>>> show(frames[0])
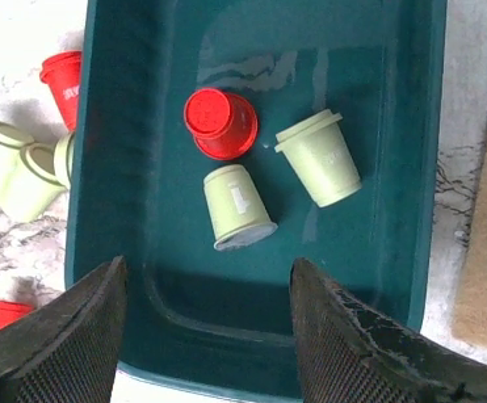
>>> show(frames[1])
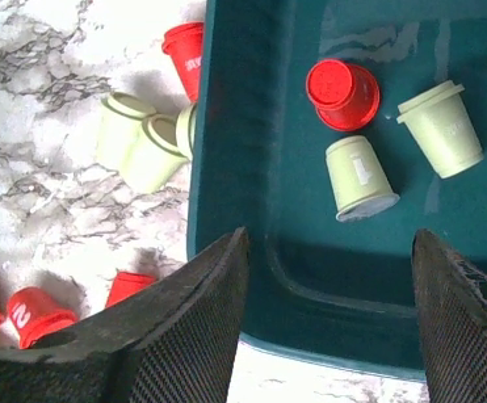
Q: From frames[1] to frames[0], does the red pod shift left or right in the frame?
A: left
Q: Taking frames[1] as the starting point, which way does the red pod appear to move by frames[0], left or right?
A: left
